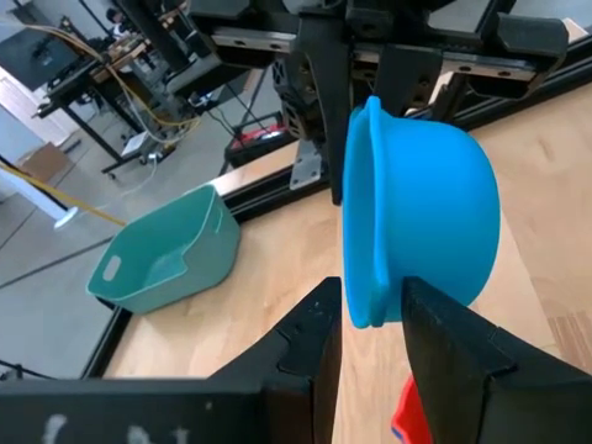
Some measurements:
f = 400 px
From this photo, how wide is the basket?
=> Best guess: 8.6 inches.
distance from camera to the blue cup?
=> 4.3 inches or so.
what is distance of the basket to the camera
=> The basket sits about 25.3 inches away.
